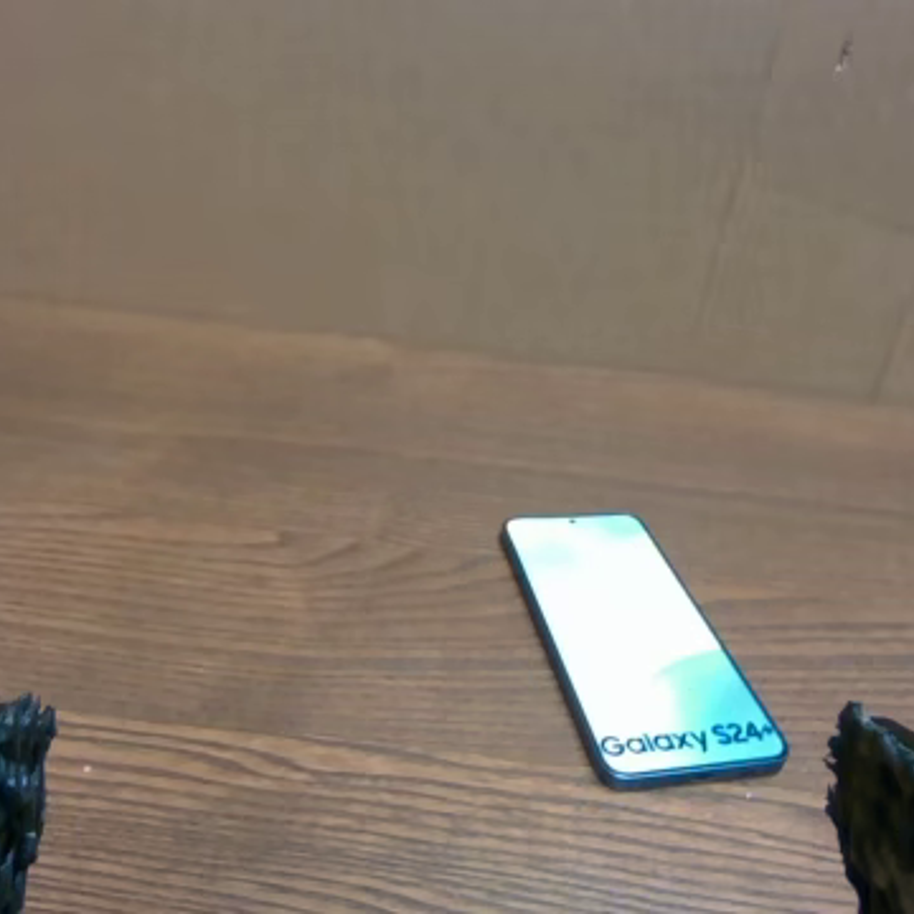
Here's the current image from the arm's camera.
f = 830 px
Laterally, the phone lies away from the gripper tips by 8.5 centimetres to the right.
